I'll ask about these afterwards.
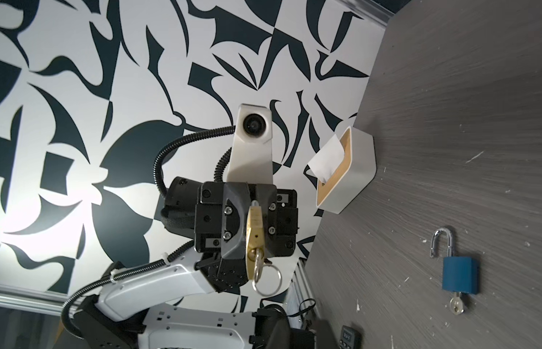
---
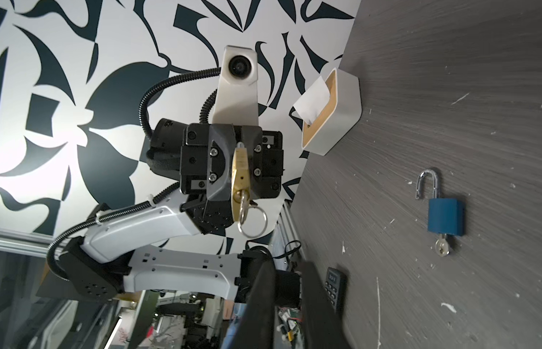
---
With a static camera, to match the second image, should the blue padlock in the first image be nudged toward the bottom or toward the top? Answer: Toward the top.
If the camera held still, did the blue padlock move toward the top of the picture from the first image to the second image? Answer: Yes.
